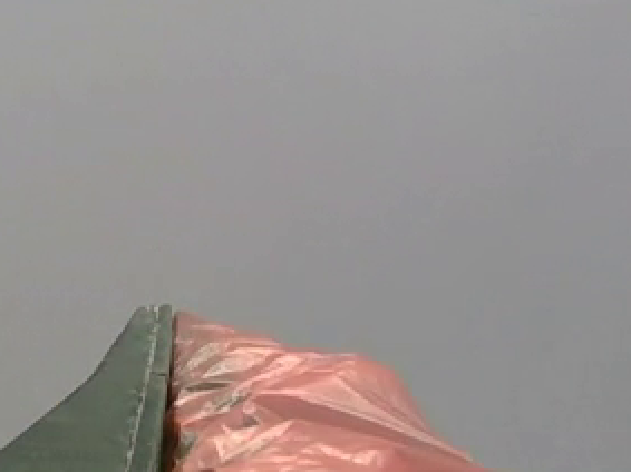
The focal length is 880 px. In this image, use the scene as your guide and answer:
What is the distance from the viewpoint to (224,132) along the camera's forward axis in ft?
2.13

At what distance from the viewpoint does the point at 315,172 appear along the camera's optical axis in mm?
686

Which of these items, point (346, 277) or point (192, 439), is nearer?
point (192, 439)

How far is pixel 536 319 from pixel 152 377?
71.9cm

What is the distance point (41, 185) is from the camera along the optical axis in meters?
0.60

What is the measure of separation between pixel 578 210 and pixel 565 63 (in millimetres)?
126

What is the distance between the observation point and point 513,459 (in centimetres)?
81.4

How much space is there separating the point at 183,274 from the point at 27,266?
0.387 feet

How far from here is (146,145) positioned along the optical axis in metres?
0.63

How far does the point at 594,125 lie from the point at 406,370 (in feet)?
0.85

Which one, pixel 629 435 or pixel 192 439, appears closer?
pixel 192 439

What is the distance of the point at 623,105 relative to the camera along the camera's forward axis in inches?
30.59

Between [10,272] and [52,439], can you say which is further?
[10,272]

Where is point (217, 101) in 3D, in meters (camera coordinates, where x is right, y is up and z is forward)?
(-0.073, 0.100, 0.643)

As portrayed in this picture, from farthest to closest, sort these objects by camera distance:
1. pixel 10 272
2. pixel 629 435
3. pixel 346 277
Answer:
pixel 629 435
pixel 346 277
pixel 10 272

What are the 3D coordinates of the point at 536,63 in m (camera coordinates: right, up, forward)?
(0.175, 0.140, 0.738)

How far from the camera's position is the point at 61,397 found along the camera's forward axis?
634 millimetres

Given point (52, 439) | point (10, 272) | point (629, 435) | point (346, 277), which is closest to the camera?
point (52, 439)

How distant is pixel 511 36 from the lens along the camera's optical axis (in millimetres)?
724

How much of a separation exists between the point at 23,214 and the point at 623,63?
505 mm

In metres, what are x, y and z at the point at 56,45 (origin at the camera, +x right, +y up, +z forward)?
(-0.179, 0.132, 0.587)

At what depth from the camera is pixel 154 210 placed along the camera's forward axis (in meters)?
0.64

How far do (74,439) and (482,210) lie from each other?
68.3 cm
